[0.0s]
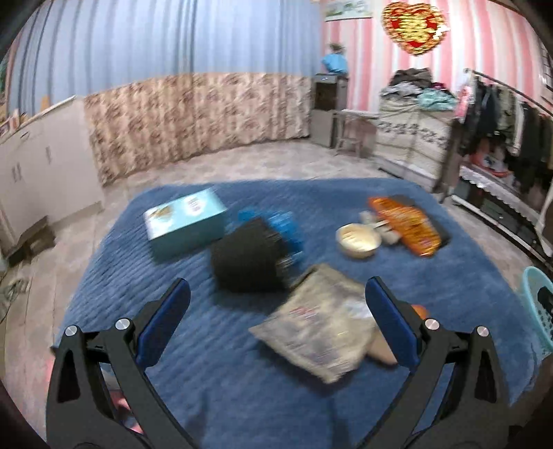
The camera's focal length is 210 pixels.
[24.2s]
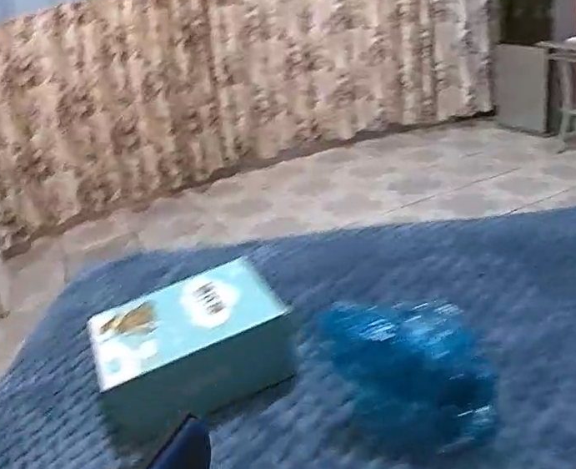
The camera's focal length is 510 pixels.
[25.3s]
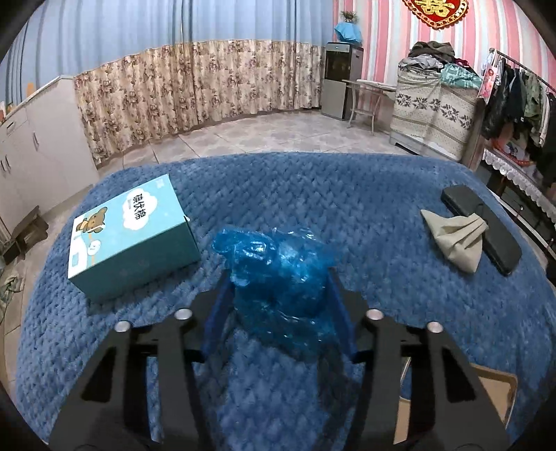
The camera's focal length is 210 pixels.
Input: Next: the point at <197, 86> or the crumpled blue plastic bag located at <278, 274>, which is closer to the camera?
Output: the crumpled blue plastic bag located at <278, 274>
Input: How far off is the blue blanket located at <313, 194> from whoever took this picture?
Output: 22 cm
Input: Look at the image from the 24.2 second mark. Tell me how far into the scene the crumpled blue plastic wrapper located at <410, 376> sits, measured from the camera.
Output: 22 cm
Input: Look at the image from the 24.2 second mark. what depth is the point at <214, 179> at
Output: 247 cm
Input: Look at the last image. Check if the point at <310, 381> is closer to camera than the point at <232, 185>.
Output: yes
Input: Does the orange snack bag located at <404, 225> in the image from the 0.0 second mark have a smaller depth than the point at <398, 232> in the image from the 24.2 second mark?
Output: yes
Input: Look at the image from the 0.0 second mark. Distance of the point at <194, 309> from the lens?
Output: 21 cm
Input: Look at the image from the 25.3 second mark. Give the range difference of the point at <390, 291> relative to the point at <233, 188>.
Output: -8 cm
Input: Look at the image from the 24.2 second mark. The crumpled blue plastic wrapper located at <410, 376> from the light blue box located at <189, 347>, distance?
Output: 12 cm
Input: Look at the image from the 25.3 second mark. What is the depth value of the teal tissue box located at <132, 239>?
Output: 12 cm
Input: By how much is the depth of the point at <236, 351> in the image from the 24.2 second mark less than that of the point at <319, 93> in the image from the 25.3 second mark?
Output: 223 cm
